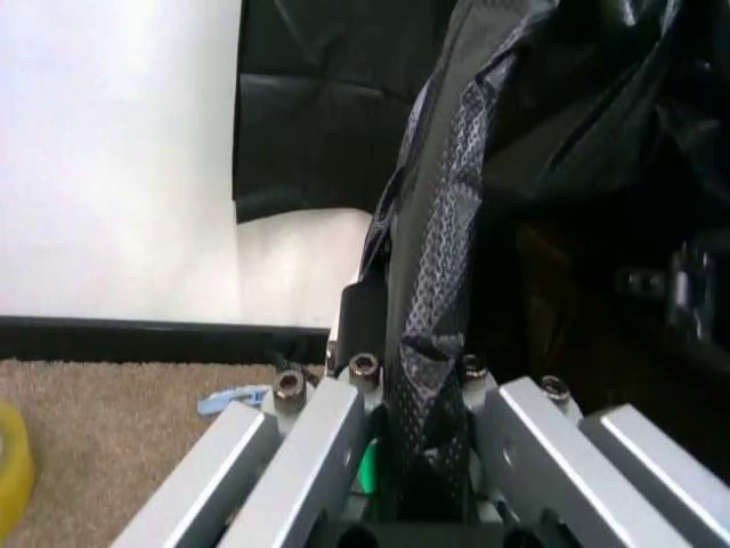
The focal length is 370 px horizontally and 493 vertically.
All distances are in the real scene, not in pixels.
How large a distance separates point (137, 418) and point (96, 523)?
0.312 feet

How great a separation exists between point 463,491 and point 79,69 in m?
0.408

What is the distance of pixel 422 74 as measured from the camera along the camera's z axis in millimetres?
379

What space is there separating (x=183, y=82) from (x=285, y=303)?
0.788 feet

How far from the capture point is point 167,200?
402 mm

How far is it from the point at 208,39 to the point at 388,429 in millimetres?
356

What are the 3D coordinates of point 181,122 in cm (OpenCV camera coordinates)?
(-18.3, -11.8, 37.2)

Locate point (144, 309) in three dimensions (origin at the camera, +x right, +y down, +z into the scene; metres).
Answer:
(-0.271, 0.030, 0.454)

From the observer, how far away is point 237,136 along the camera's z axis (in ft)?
1.171

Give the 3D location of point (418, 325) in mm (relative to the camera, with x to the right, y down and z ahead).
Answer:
(13, 9, 87)

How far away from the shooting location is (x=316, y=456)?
2.75 inches

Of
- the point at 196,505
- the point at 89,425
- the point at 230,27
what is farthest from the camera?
the point at 89,425

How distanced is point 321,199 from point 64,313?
1.036 feet

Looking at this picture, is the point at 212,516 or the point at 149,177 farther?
the point at 149,177

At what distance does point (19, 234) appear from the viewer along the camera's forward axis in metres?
0.373

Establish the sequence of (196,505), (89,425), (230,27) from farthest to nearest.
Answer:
1. (89,425)
2. (230,27)
3. (196,505)

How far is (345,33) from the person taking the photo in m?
0.350

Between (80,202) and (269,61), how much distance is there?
9.05 inches

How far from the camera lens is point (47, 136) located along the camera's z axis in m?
0.341

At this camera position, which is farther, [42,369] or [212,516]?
[42,369]

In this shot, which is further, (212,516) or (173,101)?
(173,101)

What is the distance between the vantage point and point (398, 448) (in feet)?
0.284

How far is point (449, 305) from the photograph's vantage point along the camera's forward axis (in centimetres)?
8.8
